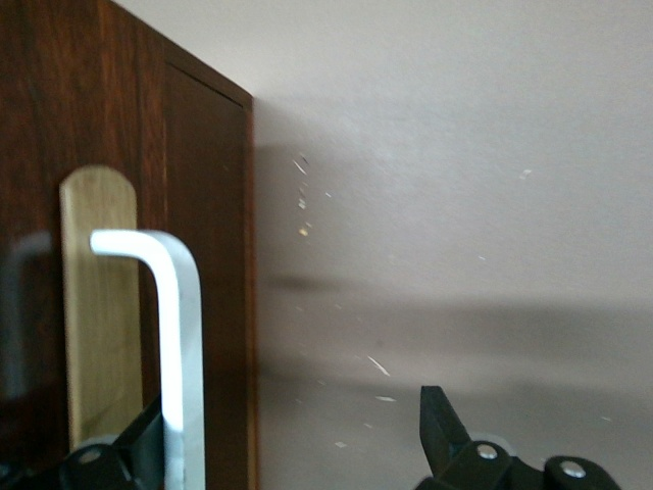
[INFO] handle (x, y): column 179, row 348
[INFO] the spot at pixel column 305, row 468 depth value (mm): 279
